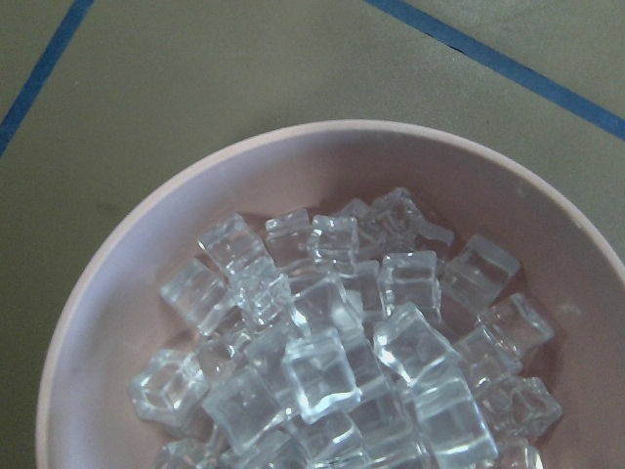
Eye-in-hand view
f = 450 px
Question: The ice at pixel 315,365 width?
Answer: 2.2 cm wide.

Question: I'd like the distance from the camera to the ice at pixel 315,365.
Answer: Around 16.4 cm.

